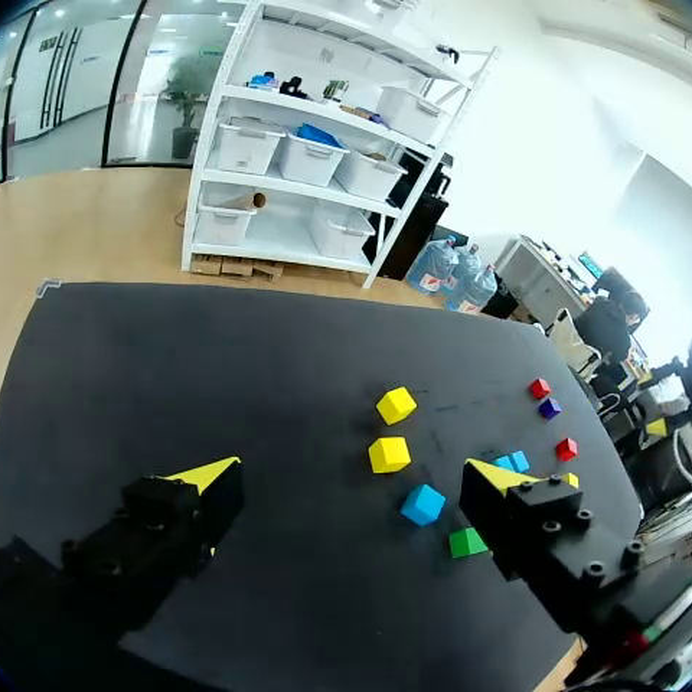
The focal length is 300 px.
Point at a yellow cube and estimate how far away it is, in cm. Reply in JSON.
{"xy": [389, 457], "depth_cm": 29.1}
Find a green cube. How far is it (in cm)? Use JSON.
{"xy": [467, 544], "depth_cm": 25.1}
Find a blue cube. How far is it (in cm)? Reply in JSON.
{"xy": [421, 508], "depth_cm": 26.4}
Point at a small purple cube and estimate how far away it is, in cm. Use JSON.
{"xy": [549, 410], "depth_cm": 49.7}
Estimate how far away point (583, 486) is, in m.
0.423
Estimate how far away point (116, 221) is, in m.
1.370
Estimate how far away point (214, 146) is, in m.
1.074
